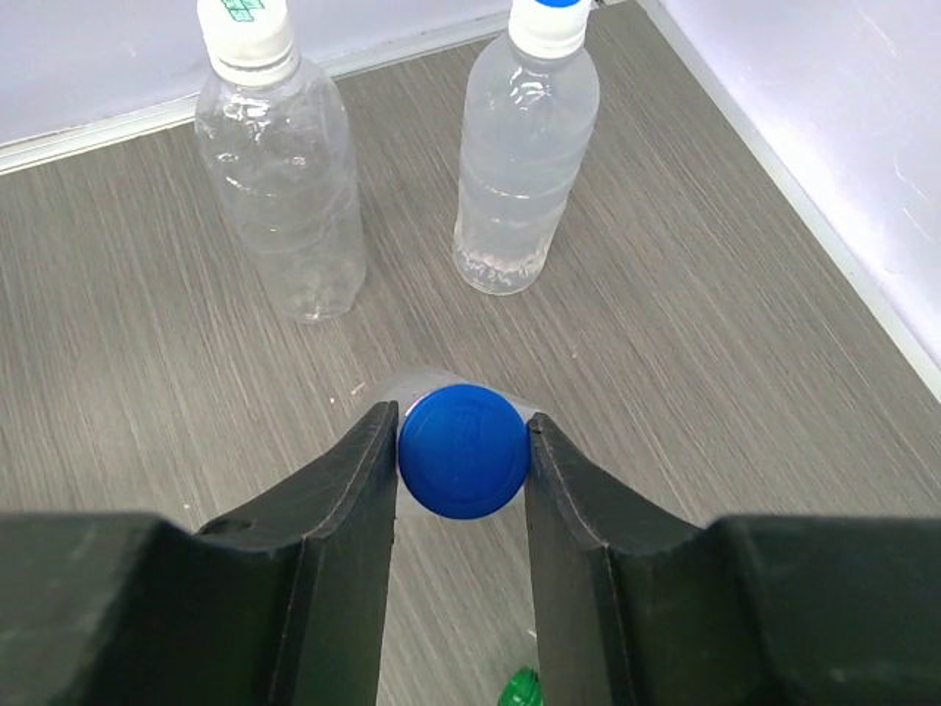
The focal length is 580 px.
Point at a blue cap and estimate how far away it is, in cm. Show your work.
Pixel: (465, 437)
Endpoints: (463, 384), (463, 518)
Apparent span = 518 − 384 = 134 px
Real span ≈ 2.9 cm
Depth = focal length × real span ÷ apparent span = 580 × 2.9 ÷ 134 = 12.6 cm
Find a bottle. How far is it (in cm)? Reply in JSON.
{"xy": [272, 125], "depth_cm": 22.4}
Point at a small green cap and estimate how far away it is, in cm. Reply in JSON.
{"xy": [527, 684], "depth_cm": 29.5}
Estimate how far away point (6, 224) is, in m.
0.380
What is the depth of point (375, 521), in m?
0.108
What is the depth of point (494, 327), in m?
0.389
